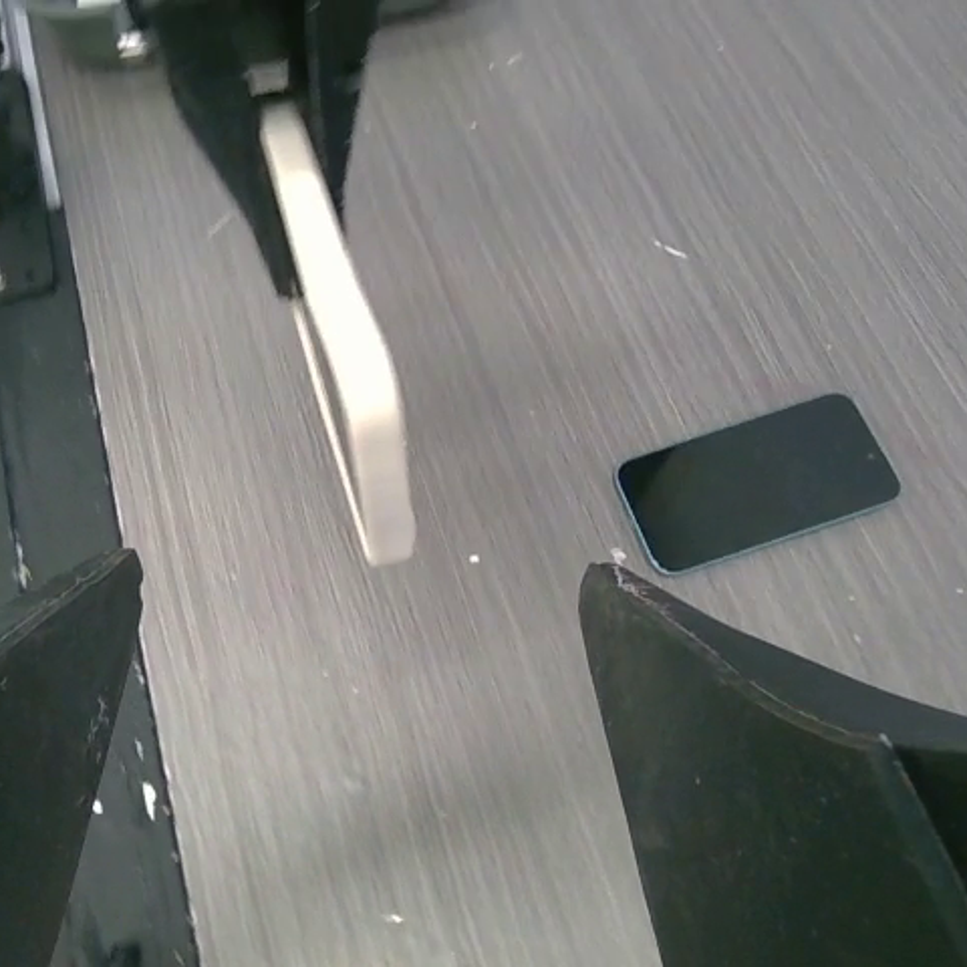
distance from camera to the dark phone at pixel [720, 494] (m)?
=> Approx. 0.433 metres.
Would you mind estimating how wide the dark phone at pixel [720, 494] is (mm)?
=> Approx. 67 millimetres.
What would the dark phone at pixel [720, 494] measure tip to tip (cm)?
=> Approx. 14.4 centimetres.
